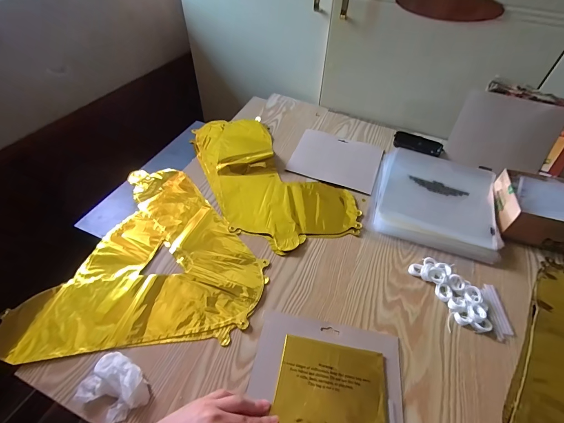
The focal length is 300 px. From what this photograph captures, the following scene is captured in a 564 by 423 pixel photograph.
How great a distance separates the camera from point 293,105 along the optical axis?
0.86 meters

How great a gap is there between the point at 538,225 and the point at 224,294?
0.56 m

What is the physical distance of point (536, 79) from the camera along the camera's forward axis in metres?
0.63

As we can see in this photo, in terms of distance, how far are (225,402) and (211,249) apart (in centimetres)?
24.2

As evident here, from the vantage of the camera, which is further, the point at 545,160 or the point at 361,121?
the point at 361,121

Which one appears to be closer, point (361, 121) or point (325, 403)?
point (325, 403)

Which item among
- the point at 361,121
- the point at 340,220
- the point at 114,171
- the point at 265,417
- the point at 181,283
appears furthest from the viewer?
the point at 114,171

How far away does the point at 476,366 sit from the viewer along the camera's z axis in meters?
0.41

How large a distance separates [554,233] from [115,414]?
0.73m

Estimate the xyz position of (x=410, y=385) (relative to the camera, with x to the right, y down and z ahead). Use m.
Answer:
(0.169, 0.229, 0.392)

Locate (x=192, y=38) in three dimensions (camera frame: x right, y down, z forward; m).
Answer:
(-0.297, -0.577, 0.993)

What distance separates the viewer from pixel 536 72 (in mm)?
631

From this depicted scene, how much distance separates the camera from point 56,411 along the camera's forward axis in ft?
2.37

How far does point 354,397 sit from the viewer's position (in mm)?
373

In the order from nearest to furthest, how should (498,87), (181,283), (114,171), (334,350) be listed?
1. (334,350)
2. (181,283)
3. (498,87)
4. (114,171)

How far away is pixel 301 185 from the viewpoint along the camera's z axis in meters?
0.64

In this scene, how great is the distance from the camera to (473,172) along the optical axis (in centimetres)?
62.8

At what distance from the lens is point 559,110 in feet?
1.99

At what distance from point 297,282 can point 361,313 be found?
0.355ft

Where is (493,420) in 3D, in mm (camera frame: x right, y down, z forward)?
(263, 260, 370)

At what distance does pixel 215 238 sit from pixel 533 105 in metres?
0.70

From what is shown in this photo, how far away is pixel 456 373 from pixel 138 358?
43.0 cm

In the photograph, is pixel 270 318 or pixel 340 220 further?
pixel 340 220
